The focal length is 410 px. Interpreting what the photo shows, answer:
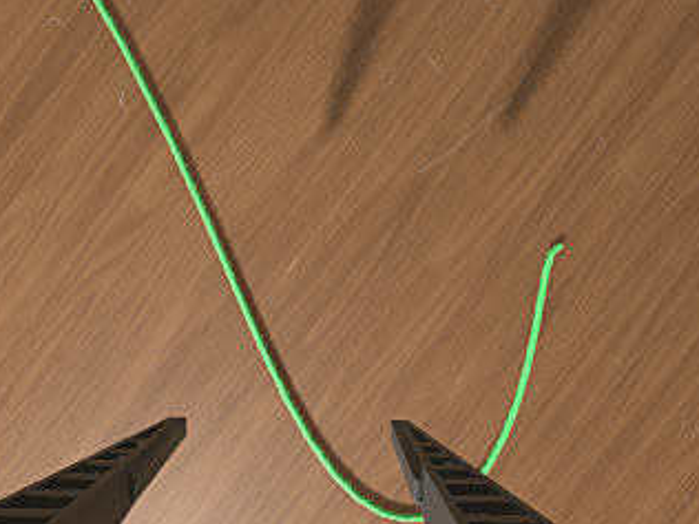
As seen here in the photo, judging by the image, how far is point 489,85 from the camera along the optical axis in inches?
7.45

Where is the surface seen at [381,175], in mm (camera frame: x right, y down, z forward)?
(13, -39, 186)

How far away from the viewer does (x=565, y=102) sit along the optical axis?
0.193 m

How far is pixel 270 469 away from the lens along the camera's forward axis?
7.34 inches

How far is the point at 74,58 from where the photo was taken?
0.561 ft

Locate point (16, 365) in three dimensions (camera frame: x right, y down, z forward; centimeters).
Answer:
(-14.8, 4.6, 17.4)

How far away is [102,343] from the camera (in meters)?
0.177

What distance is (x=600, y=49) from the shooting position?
194 mm

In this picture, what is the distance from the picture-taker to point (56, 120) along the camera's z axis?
6.74 inches

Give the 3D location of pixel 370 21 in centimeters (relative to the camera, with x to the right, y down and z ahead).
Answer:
(0.8, -10.7, 18.3)

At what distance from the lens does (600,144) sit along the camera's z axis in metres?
0.195

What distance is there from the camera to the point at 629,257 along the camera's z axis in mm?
199
